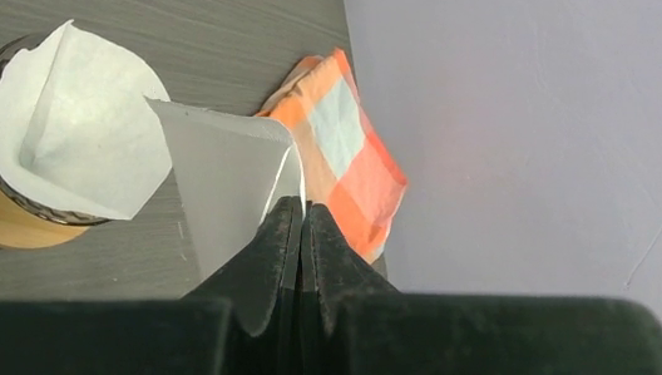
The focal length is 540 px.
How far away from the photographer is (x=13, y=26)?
16.85 inches

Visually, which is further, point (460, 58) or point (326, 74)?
point (460, 58)

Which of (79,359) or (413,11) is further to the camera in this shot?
(413,11)

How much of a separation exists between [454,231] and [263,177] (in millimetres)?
695

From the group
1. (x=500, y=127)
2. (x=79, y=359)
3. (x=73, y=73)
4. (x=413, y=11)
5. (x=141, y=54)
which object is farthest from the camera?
(x=413, y=11)

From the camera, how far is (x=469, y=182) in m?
0.823

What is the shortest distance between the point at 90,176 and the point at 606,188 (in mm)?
653

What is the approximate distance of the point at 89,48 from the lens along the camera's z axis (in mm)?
280

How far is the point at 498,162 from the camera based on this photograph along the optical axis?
79.8cm

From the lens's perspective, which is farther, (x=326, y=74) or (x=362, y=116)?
(x=362, y=116)

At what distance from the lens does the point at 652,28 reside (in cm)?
68.3

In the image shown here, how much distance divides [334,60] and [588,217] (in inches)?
15.56

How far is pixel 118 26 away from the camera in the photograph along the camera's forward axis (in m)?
0.514

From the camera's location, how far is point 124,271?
0.477m

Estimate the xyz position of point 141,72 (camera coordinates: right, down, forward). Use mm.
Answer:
(-112, -68, 309)

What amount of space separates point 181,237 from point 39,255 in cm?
14.1

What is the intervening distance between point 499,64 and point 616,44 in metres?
0.151

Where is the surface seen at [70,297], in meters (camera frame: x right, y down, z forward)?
(-0.211, 0.089, 0.435)

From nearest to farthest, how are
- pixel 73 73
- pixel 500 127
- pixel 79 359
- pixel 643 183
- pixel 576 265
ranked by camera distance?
pixel 79 359, pixel 73 73, pixel 643 183, pixel 576 265, pixel 500 127

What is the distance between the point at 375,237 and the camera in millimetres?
738

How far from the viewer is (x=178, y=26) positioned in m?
0.577

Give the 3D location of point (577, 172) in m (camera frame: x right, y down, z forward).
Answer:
(0.328, -0.021, 0.738)

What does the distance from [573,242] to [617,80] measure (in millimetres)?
219
